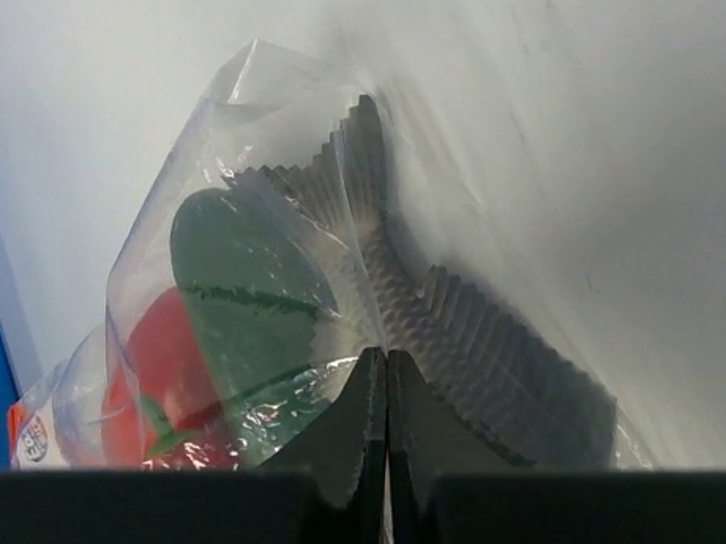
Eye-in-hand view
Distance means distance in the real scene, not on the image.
Question: Calculate the distance from point [359, 346] to point [663, 85].
Answer: Best guess: 9.7 cm.

Question: Does point [302, 71] lie farther from the camera than point [663, 85]? Write 1 for yes and 0 for no.
Answer: 1

Question: Camera distance of point [472, 325]?
Answer: About 16.9 cm from the camera.

Question: I need to know if point [330, 290] is closer than 7.7 cm to the camera. Write 1 for yes and 0 for no.
Answer: 0

Question: Camera distance of point [359, 346]?
Answer: Its depth is about 16.8 cm.

Question: Estimate the camera's range to point [242, 417].
Answer: Depth: 17.7 cm.

Question: Report the depth value at point [568, 273].
Answer: Approximately 15.6 cm.

Question: Next, the distance between point [472, 325] and point [330, 290].
Answer: I get 4.1 cm.

